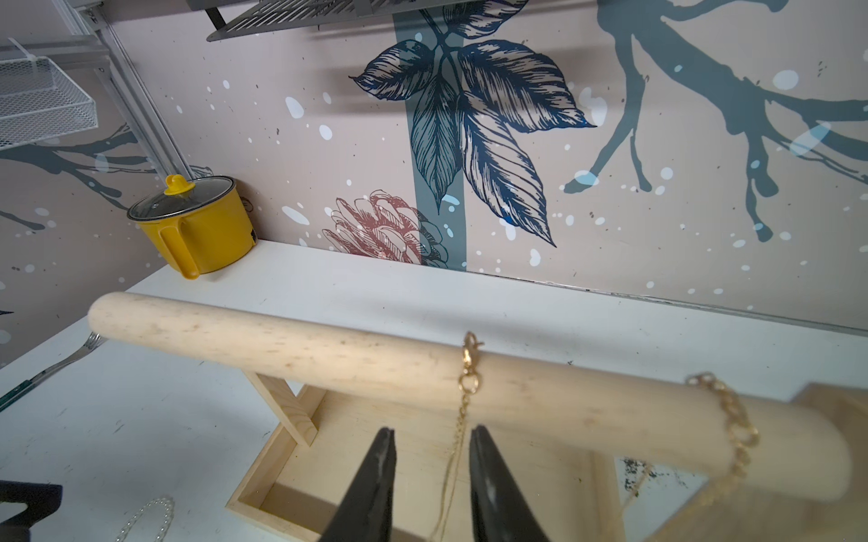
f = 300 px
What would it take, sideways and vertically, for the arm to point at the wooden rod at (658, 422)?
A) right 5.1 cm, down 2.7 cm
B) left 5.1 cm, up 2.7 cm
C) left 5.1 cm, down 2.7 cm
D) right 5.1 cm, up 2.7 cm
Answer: D
